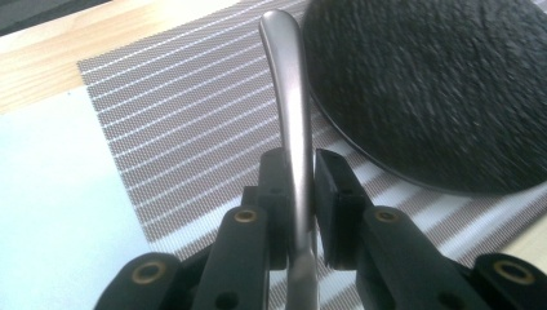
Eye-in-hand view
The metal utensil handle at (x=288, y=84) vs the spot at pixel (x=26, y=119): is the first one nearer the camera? Yes.
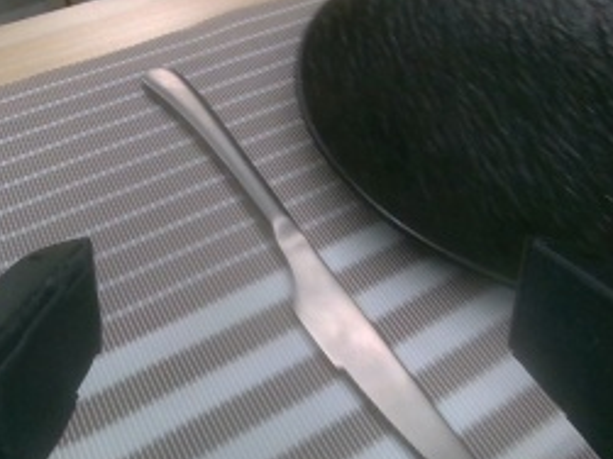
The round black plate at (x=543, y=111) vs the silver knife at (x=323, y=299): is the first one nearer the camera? No.
